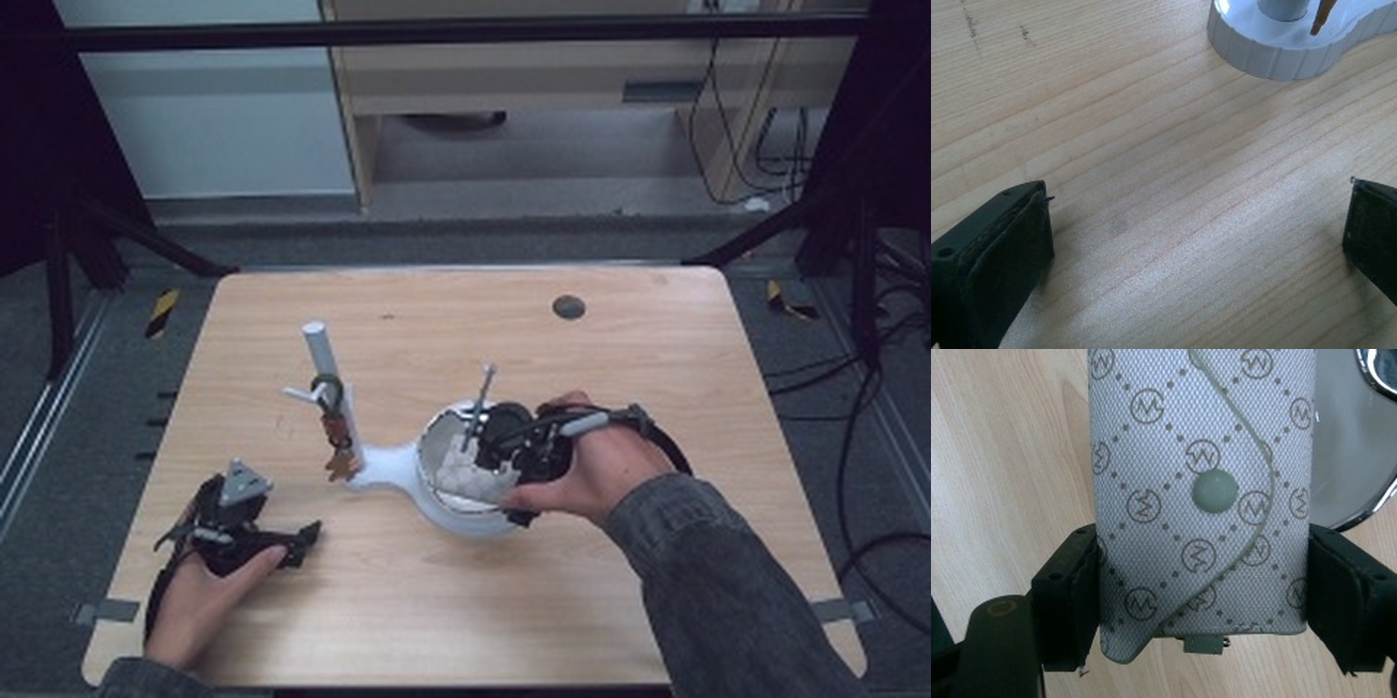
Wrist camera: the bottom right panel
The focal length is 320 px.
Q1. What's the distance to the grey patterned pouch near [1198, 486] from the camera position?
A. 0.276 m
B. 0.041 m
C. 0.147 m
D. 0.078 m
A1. D

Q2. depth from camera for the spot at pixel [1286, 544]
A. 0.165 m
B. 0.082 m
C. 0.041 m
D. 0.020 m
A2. B

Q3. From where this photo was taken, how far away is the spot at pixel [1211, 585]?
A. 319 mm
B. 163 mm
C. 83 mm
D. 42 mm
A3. C

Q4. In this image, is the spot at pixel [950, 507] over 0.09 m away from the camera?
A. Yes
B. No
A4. A

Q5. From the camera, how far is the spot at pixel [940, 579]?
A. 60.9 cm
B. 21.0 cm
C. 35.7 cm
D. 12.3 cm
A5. B

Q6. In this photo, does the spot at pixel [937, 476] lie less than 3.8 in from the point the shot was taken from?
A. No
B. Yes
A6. A

